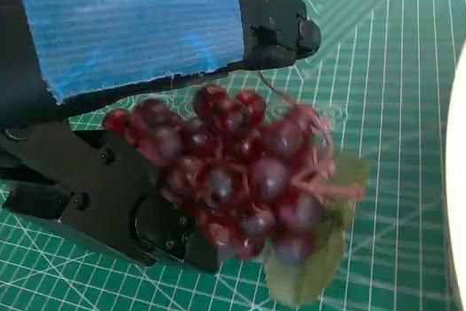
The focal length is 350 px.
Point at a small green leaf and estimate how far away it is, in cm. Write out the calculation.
Pixel: (294, 286)
Edges: (268, 285), (344, 247)
Span in the image = √((344 - 268)² + (285 - 247)²) = 85 px
Actual span ≈ 3.8 cm
Distance from the camera = focal length · actual span / span in the image = 350 · 3.8 / 85 = 15.6 cm
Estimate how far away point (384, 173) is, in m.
0.177
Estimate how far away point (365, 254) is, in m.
0.155
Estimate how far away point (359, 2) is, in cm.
26.8
